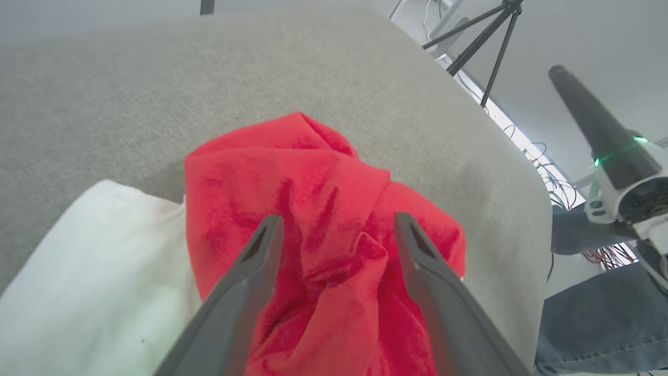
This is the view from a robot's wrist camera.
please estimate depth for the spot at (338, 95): 30.6 centimeters
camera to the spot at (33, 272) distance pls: 13.1 centimeters
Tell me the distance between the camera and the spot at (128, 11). 35.3 centimeters
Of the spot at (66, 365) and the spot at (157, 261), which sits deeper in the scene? the spot at (157, 261)
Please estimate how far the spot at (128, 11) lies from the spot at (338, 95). 30.7 centimeters
